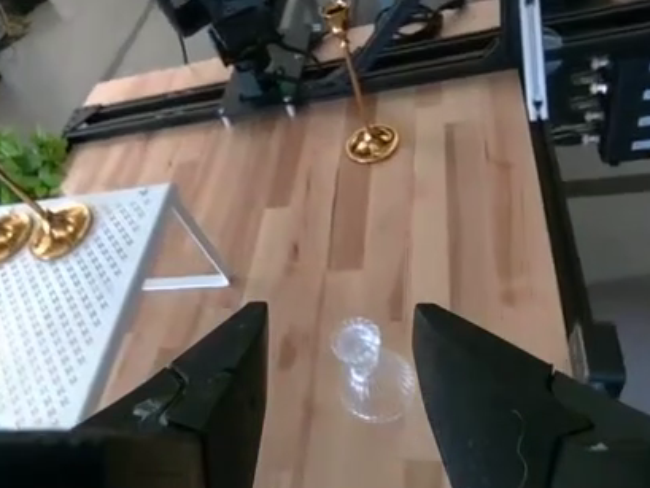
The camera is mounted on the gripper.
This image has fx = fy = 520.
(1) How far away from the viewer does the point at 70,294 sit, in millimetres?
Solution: Looks like 424 mm.
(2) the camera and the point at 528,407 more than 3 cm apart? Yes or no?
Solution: Yes.
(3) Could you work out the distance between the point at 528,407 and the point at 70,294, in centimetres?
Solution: Somewhere around 43.4 cm.
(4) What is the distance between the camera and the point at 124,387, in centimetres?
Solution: Approximately 53.9 cm.
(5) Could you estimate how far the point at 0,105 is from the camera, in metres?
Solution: The point at 0,105 sits about 3.082 m away.
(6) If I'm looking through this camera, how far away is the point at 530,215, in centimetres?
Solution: The point at 530,215 sits about 54.2 cm away.
